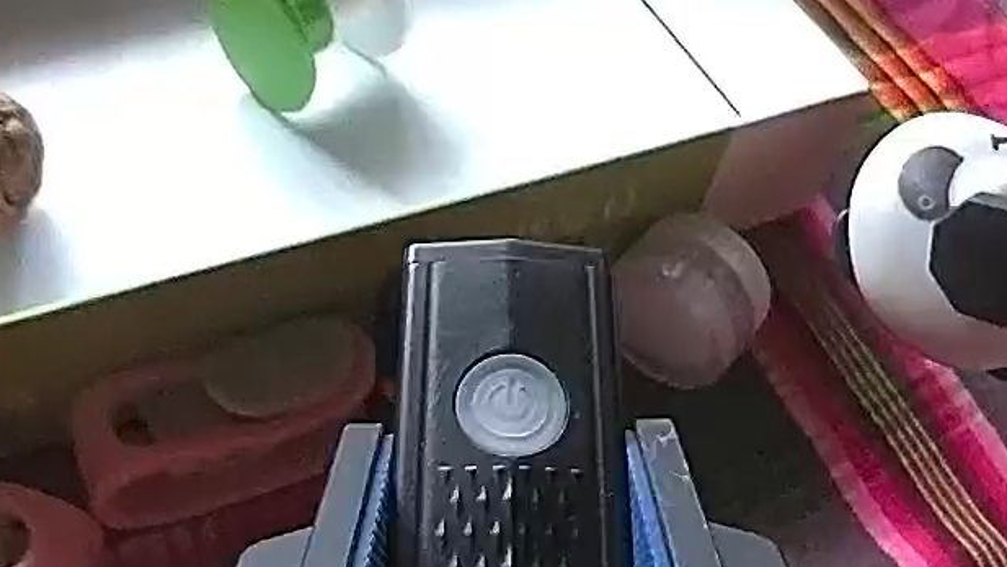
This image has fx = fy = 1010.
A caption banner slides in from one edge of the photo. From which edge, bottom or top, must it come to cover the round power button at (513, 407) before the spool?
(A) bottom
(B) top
(A)
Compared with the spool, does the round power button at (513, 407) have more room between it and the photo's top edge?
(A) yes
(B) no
(A)
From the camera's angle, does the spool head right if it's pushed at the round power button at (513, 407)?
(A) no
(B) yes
(B)
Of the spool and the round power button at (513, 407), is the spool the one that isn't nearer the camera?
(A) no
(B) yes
(B)
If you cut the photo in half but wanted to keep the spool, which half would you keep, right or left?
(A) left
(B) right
(A)
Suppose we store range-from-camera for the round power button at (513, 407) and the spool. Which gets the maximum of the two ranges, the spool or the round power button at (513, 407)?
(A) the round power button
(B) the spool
(B)
